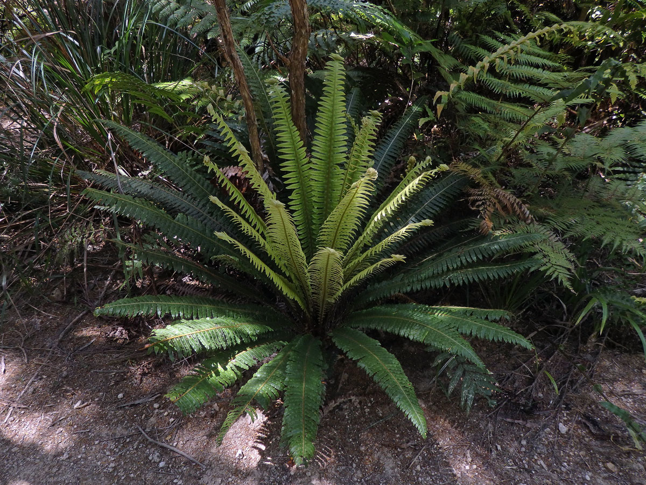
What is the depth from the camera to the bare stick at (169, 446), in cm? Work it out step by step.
Opposite edges: (136, 427), (205, 467)
Actual span across the view ≈ 32.2 cm
Apparent span = √((205 - 136)² + (467 - 427)²) = 80 px
Focal length ≈ 390 px
Depth = focal length × actual span / apparent span = 390 × 32.2 / 80 = 157.0 cm
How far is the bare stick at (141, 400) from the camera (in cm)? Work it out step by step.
Opposite edges: (117, 407), (160, 394)
Actual span across the view ≈ 20.2 cm
Apparent span = √((160 - 117)² + (407 - 394)²) = 45 px
Depth = focal length × actual span / apparent span = 390 × 20.2 / 45 = 175.1 cm
